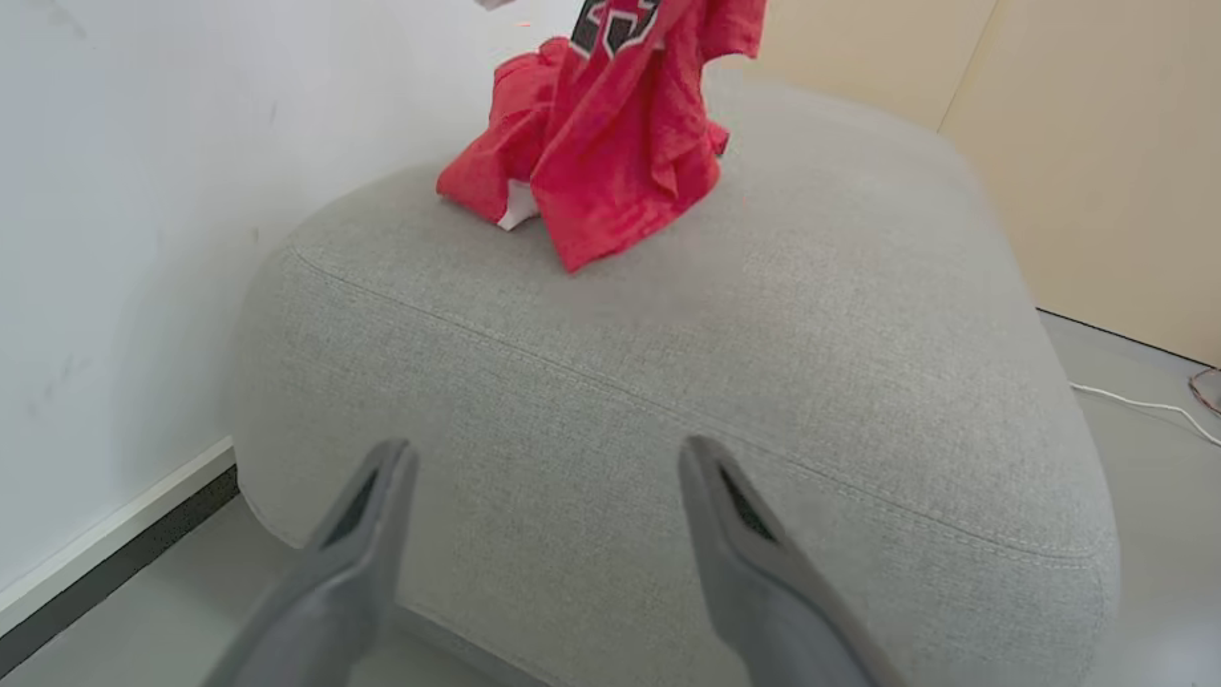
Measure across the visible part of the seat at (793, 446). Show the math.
True span ≈ 50.6 cm
Endpoints: (314, 215), (1114, 601)
Span in the image = √((1114 - 314)² + (601 - 215)²) = 888 px
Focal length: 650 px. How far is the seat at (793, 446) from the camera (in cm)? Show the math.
Depth = focal length × true span / span in the image = 650 × 50.6 / 888 = 37.0 cm
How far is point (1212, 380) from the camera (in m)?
1.273
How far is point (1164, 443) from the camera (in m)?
1.052
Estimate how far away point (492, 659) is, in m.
0.465
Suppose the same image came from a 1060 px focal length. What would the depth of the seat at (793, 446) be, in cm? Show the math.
Depth = focal length × true span / span in the image = 1060 × 50.6 / 888 = 60.4 cm
